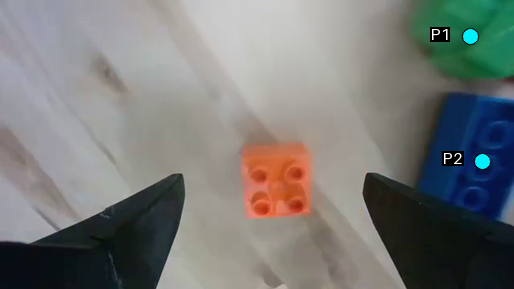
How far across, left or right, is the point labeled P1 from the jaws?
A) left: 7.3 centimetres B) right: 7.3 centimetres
B) right: 7.3 centimetres
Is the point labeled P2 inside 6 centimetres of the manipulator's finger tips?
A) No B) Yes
A) No
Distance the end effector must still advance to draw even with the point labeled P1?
1.3 centimetres
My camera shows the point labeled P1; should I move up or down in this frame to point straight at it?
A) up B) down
A) up
